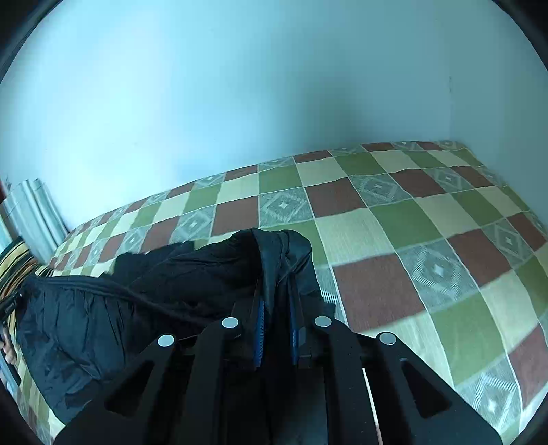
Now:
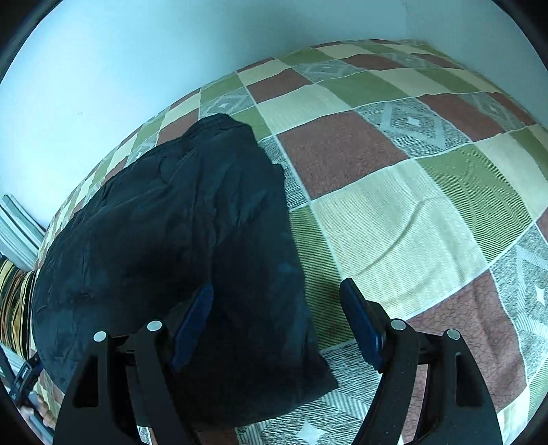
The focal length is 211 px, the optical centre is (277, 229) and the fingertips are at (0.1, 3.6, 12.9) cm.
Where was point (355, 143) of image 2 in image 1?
[390, 290]
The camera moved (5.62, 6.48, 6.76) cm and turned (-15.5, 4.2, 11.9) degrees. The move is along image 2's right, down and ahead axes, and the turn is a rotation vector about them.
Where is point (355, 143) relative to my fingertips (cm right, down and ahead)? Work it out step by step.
In image 1: (390, 290)
Lens distortion: too large to triangulate
Depth by eye ≈ 17.6 cm
Right of the camera ≈ 7.2 cm
Down from the camera ≈ -8.1 cm
From the fingertips = (right, down, depth) - fingertips = (7.2, -8.1, 17.6) - (0.1, 3.6, 12.9) = (7.1, -11.7, 4.7) cm
Between the fingers? no
